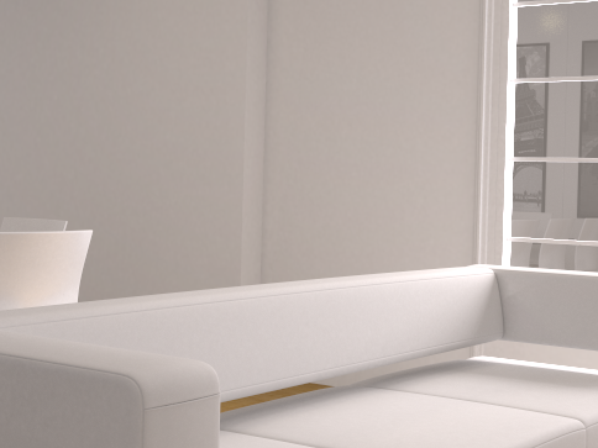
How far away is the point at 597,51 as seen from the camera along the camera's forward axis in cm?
530

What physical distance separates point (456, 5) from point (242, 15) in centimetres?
132

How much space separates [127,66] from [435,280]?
151 inches

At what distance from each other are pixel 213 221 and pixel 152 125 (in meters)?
0.77

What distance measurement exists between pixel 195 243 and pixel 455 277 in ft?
10.1

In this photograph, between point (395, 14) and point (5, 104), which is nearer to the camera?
point (395, 14)

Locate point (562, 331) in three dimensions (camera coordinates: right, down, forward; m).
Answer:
(0.93, 0.38, 3.81)

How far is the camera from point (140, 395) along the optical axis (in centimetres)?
164

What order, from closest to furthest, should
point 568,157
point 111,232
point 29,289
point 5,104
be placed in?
point 29,289
point 568,157
point 111,232
point 5,104

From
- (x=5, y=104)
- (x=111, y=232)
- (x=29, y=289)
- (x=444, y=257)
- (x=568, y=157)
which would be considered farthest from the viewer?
(x=5, y=104)

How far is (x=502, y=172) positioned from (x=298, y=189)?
131 cm

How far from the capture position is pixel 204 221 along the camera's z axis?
258 inches

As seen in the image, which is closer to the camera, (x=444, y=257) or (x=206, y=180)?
(x=444, y=257)

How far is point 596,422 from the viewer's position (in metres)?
3.04

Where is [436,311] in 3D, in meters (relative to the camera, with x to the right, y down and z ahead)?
(0.45, 0.29, 3.57)

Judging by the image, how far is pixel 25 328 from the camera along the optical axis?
2271 millimetres

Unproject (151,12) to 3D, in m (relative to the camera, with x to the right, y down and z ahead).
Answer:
(-0.91, -1.31, 6.80)

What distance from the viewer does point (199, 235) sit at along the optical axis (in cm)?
658

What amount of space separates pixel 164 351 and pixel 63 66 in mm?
5056

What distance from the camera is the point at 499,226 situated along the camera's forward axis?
5585mm

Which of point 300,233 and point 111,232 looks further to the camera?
point 111,232

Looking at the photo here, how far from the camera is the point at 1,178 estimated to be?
767 centimetres

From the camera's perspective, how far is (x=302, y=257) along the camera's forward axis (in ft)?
20.8
